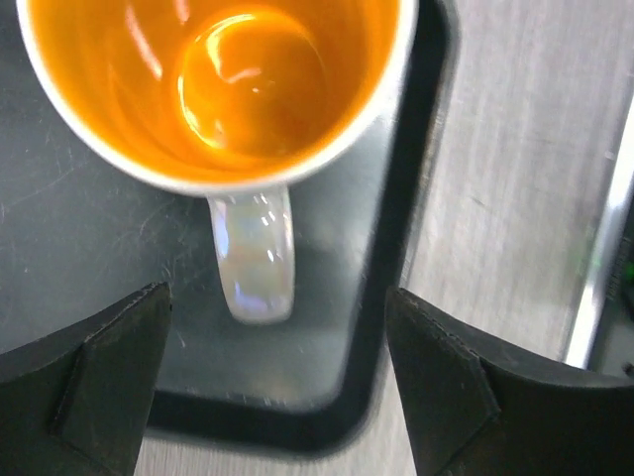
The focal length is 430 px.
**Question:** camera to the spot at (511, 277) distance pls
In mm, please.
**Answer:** 234 mm.

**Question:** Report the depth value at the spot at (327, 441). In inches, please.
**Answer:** 8.6 in.

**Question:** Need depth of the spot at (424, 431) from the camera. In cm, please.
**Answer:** 11.0 cm.

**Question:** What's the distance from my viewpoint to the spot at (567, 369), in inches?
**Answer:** 3.2 in.

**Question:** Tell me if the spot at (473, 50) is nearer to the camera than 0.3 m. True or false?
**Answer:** True.

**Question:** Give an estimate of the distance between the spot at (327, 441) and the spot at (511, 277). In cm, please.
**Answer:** 12.9 cm.

